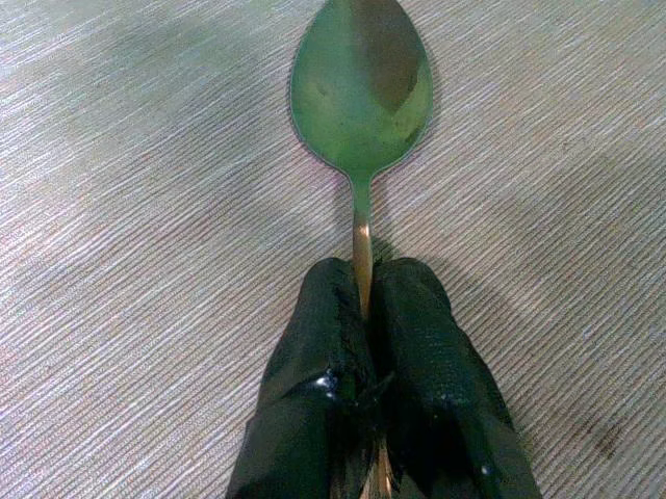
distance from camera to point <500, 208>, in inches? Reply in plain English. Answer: The estimated depth of point <500, 208> from the camera is 4.5 in.
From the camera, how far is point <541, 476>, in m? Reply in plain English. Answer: Point <541, 476> sits 0.090 m from the camera.
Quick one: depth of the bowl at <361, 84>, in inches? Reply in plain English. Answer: Relative to the camera, the bowl at <361, 84> sits at a depth of 4.7 in.
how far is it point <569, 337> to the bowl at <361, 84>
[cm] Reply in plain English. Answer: A straight line from point <569, 337> to the bowl at <361, 84> would be 8.5 cm long.
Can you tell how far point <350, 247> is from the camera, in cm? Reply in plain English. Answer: The range from the camera to point <350, 247> is 11.0 cm.
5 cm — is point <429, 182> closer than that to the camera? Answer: no
